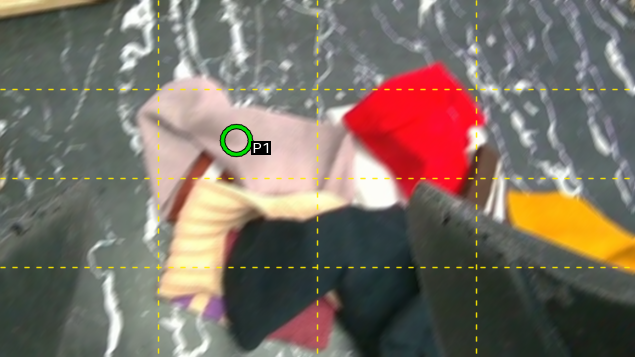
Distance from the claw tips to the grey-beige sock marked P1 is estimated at 7.8 in.
